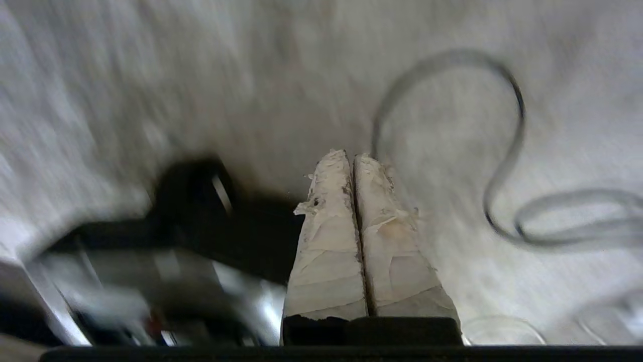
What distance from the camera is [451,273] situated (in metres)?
0.613

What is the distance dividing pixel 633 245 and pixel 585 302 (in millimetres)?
154

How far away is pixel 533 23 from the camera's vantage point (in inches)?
14.23

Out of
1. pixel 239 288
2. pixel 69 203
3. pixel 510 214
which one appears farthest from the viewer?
pixel 69 203

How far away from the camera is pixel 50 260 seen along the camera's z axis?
0.362 m

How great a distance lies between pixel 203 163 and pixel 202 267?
22.8 cm

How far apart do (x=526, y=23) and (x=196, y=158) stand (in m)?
0.510

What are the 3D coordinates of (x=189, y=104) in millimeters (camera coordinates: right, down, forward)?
(-205, -121, 500)

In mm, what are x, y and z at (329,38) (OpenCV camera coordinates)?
(11, -184, 410)

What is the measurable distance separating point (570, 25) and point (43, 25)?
2.277 ft

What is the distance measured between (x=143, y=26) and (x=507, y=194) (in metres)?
0.584

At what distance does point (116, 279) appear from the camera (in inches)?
13.99

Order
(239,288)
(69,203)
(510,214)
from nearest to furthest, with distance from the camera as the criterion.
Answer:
1. (239,288)
2. (510,214)
3. (69,203)

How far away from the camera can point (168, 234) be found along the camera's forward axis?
0.341 meters

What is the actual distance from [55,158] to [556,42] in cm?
83.1

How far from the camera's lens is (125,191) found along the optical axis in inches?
24.98

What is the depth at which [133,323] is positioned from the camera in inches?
15.74

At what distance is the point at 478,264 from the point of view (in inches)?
23.18

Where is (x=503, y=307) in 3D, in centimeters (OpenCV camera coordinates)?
(37.1, 25.4, 64.9)

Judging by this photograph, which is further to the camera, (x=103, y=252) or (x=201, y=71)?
(x=201, y=71)

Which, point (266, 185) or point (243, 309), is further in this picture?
point (266, 185)

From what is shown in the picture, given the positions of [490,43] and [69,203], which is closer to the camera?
[490,43]

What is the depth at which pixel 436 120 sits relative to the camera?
1.462 feet
